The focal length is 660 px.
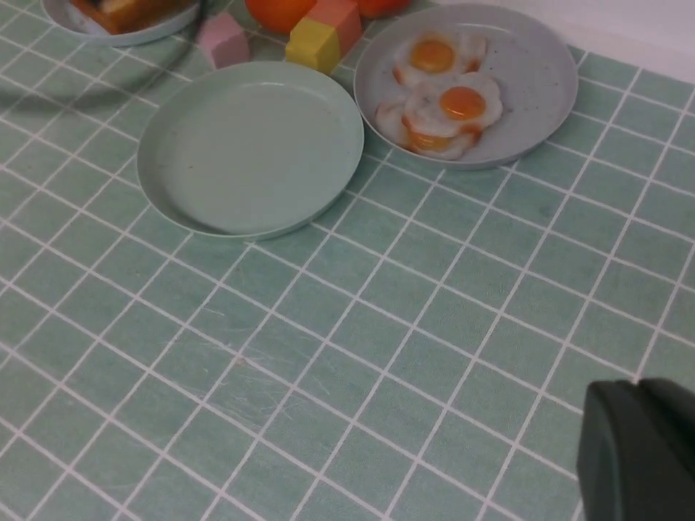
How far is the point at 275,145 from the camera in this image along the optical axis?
56.2 cm

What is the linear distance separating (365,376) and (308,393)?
0.131 feet

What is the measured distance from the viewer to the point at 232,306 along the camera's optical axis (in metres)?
0.488

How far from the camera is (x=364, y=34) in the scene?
2.057 ft

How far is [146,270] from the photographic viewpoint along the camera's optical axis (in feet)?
1.687

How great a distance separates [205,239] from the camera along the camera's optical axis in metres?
0.524

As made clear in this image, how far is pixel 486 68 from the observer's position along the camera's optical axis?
58.6cm

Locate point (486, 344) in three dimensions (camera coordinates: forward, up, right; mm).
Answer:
(449, -58, 96)

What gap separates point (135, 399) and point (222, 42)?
0.320m

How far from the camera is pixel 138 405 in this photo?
1.491 feet

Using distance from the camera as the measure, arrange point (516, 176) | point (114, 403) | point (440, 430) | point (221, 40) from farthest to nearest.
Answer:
point (221, 40) > point (516, 176) > point (114, 403) > point (440, 430)

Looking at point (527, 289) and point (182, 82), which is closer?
point (527, 289)

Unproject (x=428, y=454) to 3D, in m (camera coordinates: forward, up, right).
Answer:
(0.414, -0.123, 0.051)

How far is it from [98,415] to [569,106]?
42.9 cm

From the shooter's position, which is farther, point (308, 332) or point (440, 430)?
point (308, 332)

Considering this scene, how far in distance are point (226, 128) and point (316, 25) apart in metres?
0.121

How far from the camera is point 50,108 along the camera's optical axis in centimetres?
62.5

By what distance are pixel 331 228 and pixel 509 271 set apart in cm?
14.1

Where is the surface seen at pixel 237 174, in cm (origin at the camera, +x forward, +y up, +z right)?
(54.9, 7.2, -9.1)

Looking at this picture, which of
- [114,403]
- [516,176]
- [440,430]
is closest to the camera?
[440,430]

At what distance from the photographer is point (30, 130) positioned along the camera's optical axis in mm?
613

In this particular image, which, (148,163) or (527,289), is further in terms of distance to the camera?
(148,163)

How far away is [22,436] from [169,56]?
1.221 ft
